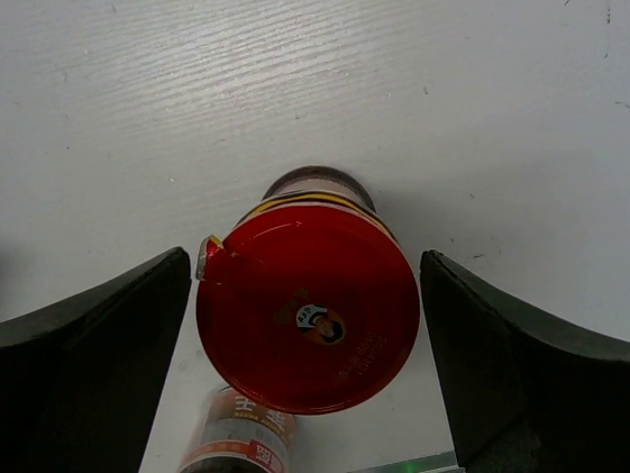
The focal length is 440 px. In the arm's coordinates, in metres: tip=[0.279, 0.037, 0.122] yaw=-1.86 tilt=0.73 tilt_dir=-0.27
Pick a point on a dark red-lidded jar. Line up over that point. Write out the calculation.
Dark red-lidded jar: at (307, 310)
Spot straight below the gripper: (305, 258)
Error right in the picture: about 0.002 m
Error up in the picture: about -0.008 m
Picture right, in the arm's axes = (cos(yaw), sin(yaw)) = (cos(-1.86), sin(-1.86)) = (-0.285, -0.958)
Picture up, in the arm's axes = (-sin(yaw), cos(yaw)) = (0.958, -0.285)
Move = error right * picture right + error up * picture up = 0.002 * (-0.285, -0.958) + (-0.008) * (0.958, -0.285) = (-0.008, 0.000) m
Goal = tip + move = (0.279, 0.037) + (-0.008, 0.000) = (0.271, 0.037) m
Distance to move = sqrt((-0.008)^2 + 0.000^2) = 0.008 m
Already lined up (within 0.02 m)? 0.008 < 0.02, so yes
